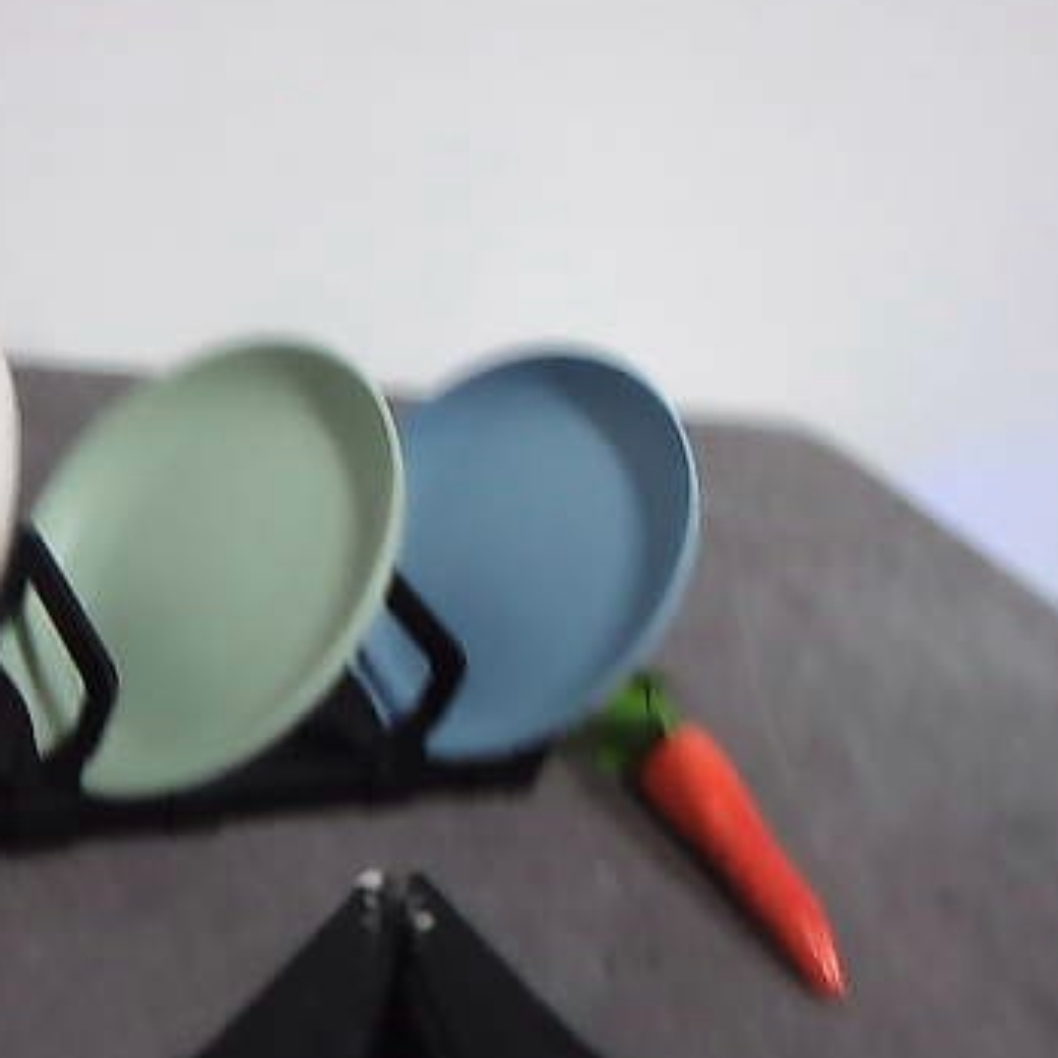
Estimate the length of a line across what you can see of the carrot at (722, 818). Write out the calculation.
Physical span ~ 12.0 cm
Endpoints: (655, 741), (834, 946)
Span in the image = sqrt((834 - 655)**2 + (946 - 741)**2) = 272 px
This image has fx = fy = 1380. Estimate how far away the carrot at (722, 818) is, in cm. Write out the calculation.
Distance = focal length * physical span / span in the image = 1380 * 12.0 / 272 = 60.9 cm
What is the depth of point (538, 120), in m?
0.93
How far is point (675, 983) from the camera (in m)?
0.57
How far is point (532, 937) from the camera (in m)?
0.56
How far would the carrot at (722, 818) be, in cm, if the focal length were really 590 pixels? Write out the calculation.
Distance = focal length * physical span / span in the image = 590 * 12.0 / 272 = 26.0 cm
